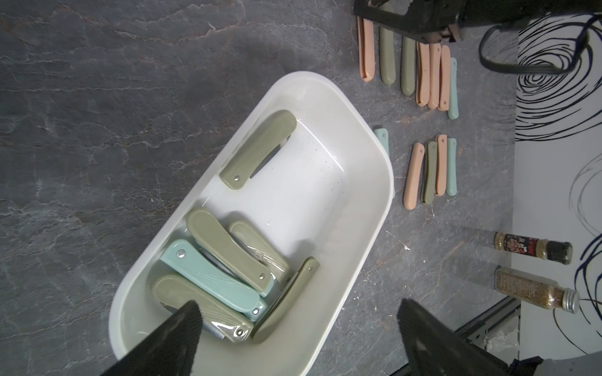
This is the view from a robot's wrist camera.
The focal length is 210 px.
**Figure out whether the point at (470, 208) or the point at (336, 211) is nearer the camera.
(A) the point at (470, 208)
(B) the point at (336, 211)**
(B)

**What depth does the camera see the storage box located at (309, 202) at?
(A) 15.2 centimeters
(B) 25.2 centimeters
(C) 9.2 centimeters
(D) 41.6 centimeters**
(B)

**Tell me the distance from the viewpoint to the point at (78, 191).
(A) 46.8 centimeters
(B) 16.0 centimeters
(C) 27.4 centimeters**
(B)

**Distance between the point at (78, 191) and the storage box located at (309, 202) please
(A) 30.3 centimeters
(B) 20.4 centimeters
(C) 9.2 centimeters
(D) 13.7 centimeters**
(B)

